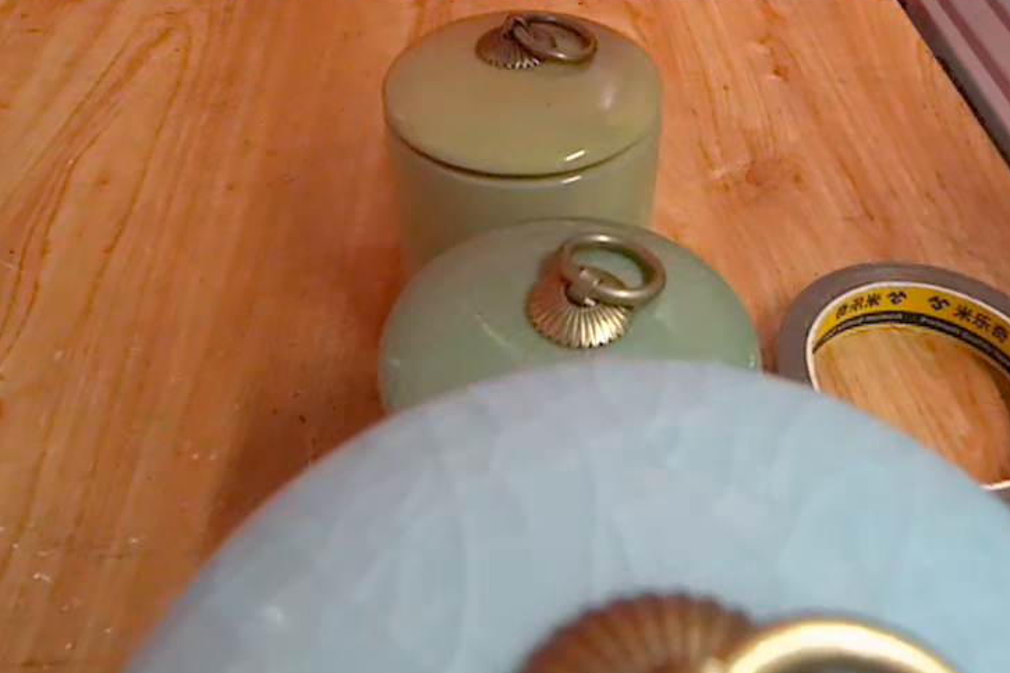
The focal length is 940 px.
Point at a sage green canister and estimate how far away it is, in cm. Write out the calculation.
Location: (516, 98)
Endpoints: (389, 156), (661, 100)
Apparent size = √((661 - 389)² + (156 - 100)²) = 278 px
Real size ≈ 7.6 cm
Depth = focal length × real size / apparent size = 940 × 7.6 / 278 = 25.7 cm
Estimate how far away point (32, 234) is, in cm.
32.8
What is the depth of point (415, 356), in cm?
18.6
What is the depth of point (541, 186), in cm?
24.4
